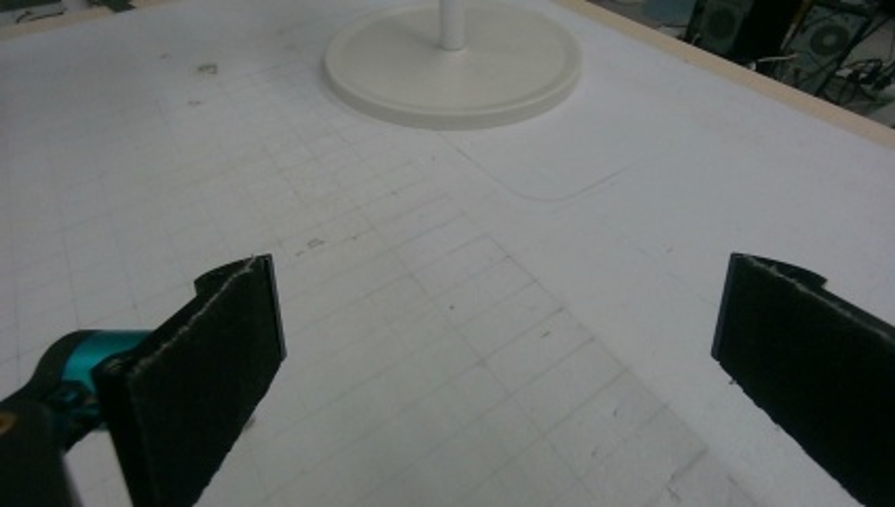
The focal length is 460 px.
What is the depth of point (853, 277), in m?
0.221
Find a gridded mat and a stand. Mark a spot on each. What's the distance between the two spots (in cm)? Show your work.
Gridded mat: pixel (444, 317), depth ~ 21.0 cm
Stand: pixel (454, 68), depth ~ 35.0 cm
Difference in the image plane ~ 17.0 cm
Depth difference = 35.0 - 21.0 = 14.0 cm
Straight-line distance = sqrt(difference in the image plane**2 + depth difference**2) = sqrt(17.0**2 + 14.0**2) = 22.0 cm
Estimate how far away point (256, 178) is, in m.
0.281
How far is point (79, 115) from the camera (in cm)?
33.6
